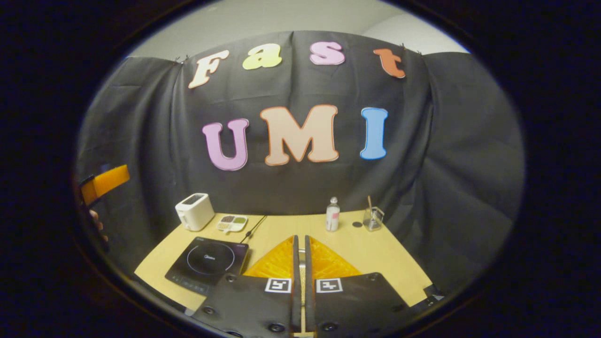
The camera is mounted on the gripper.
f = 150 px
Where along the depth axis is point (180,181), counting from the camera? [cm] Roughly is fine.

Close to 72 cm.

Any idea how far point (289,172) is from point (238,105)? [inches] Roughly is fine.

That's roughly 19 in.

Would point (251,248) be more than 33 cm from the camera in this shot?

Yes.

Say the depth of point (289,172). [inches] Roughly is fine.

It's 31 in away.

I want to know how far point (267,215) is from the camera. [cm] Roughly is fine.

It's 86 cm away.

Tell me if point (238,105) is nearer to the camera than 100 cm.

Yes.

